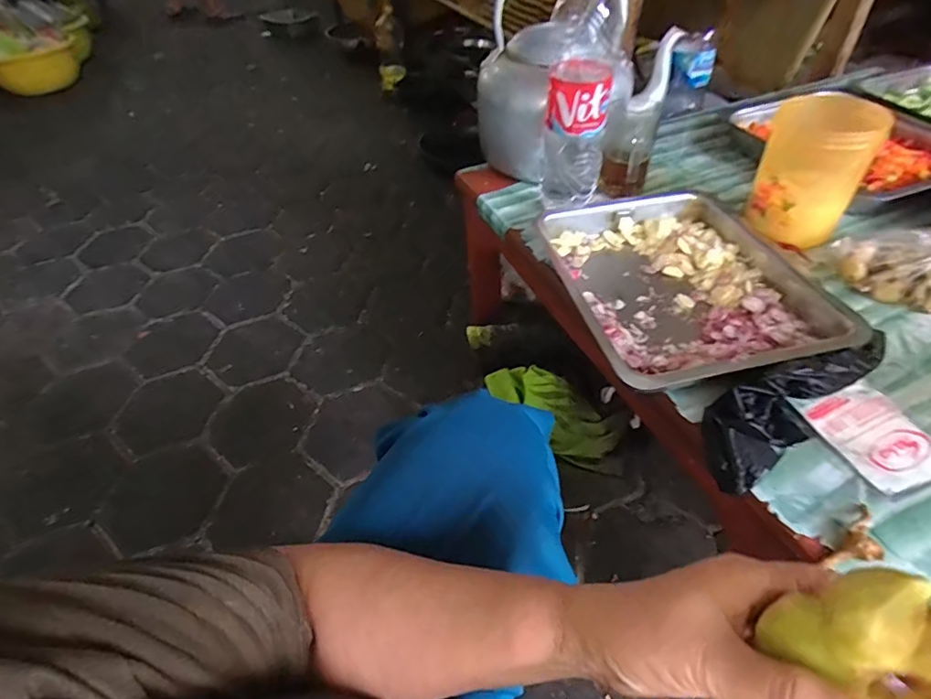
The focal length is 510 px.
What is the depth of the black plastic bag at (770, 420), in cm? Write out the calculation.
Endpoints: (712, 476), (880, 330)
Physical span ~ 21.2 cm
Span in the image = sqrt((880 - 712)**2 + (476 - 330)**2) = 223 px
Distance from the camera = focal length * physical span / span in the image = 510 * 21.2 / 223 = 48.5 cm
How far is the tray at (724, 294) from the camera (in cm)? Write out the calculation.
Endpoints: (539, 221), (870, 336)
Physical span ~ 42.1 cm
Span in the image = sqrt((870 - 539)**2 + (336 - 221)**2) = 350 px
Distance from the camera = focal length * physical span / span in the image = 510 * 42.1 / 350 = 61.3 cm
